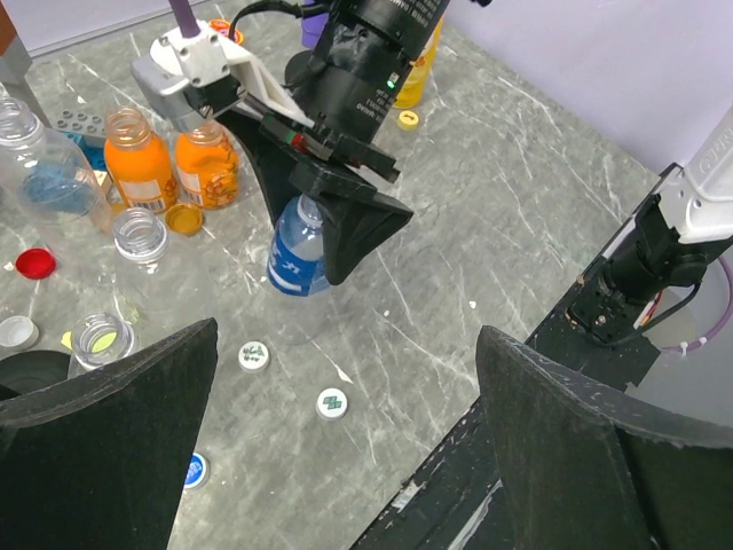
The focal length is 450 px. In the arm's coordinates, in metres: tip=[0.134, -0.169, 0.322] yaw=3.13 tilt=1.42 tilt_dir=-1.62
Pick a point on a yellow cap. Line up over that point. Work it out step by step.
Yellow cap: pixel (184, 218)
Going straight down, the gripper lands at: (294, 467)
Gap right in the image ≈ -0.149 m
Gap up in the image ≈ 0.261 m
Image right, in the arm's axes = (cos(yaw), sin(yaw)) = (cos(3.13), sin(3.13)) = (-1.000, 0.012)
Image up, in the arm's axes = (-sin(yaw), cos(yaw)) = (-0.012, -1.000)
Move = gap right * image right + gap up * image up = -0.149 * (-1.000, 0.012) + 0.261 * (-0.012, -1.000) = (0.146, -0.263) m
New position = tip + move = (0.134, -0.169) + (0.146, -0.263) = (0.280, -0.432) m
Distance to move = sqrt(0.146^2 + (-0.263)^2) = 0.301 m
Lined up before moving (within 0.02 m)? 0.301 >= 0.02, so no
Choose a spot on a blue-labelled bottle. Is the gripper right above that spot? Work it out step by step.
Blue-labelled bottle: pixel (296, 264)
Going straight down, the gripper lands at: (294, 467)
Gap right in the image ≈ -0.017 m
Gap up in the image ≈ 0.121 m
Image right, in the arm's axes = (cos(yaw), sin(yaw)) = (cos(3.13), sin(3.13)) = (-1.000, 0.012)
Image up, in the arm's axes = (-sin(yaw), cos(yaw)) = (-0.012, -1.000)
Move = gap right * image right + gap up * image up = -0.017 * (-1.000, 0.012) + 0.121 * (-0.012, -1.000) = (0.016, -0.121) m
New position = tip + move = (0.134, -0.169) + (0.016, -0.121) = (0.150, -0.290) m
Distance to move = sqrt(0.016^2 + (-0.121)^2) = 0.122 m
Lined up (within 0.02 m)? 0.122 >= 0.02, so no
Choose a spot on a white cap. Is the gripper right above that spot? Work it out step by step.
White cap: pixel (332, 403)
Going straight down, the gripper lands at: (294, 467)
Gap right in the image ≈ 0.031 m
Gap up in the image ≈ 0.057 m
Image right, in the arm's axes = (cos(yaw), sin(yaw)) = (cos(3.13), sin(3.13)) = (-1.000, 0.012)
Image up, in the arm's axes = (-sin(yaw), cos(yaw)) = (-0.012, -1.000)
Move = gap right * image right + gap up * image up = 0.031 * (-1.000, 0.012) + 0.057 * (-0.012, -1.000) = (-0.032, -0.057) m
New position = tip + move = (0.134, -0.169) + (-0.032, -0.057) = (0.102, -0.226) m
Distance to move = sqrt((-0.032)^2 + (-0.057)^2) = 0.065 m
Lined up (within 0.02 m)? 0.065 >= 0.02, so no
